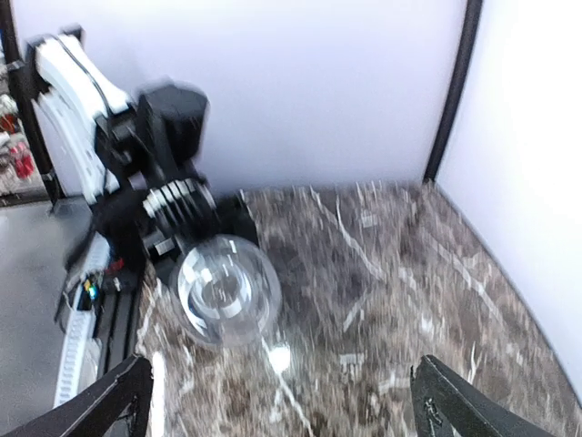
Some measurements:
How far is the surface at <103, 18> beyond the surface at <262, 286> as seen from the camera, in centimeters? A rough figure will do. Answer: 26 cm
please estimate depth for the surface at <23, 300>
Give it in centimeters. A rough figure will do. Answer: 43 cm
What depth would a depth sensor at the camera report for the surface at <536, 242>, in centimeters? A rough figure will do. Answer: 48 cm
